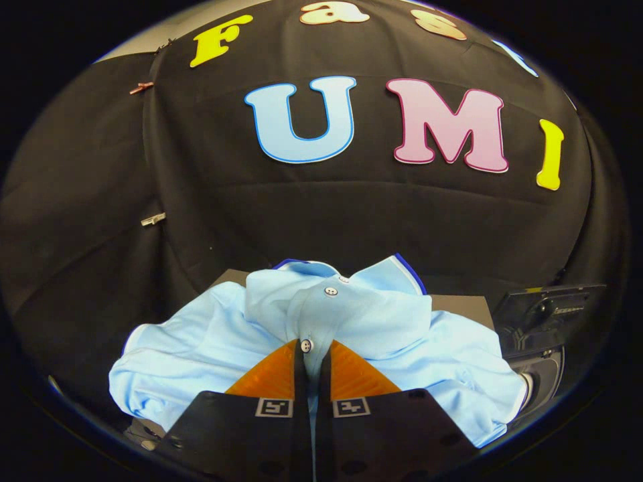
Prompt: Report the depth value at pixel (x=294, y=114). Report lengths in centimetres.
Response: Depth: 52.4 centimetres.

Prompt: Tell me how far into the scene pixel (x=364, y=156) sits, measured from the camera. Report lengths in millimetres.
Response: Maybe 569 millimetres.

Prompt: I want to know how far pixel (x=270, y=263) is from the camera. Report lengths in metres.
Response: Approximately 0.829 metres.

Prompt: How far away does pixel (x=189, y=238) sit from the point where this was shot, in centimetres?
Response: I'd say 76.4 centimetres.

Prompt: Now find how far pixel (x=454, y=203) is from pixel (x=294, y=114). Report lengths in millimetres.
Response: Just about 552 millimetres.

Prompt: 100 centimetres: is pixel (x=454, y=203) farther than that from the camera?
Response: no

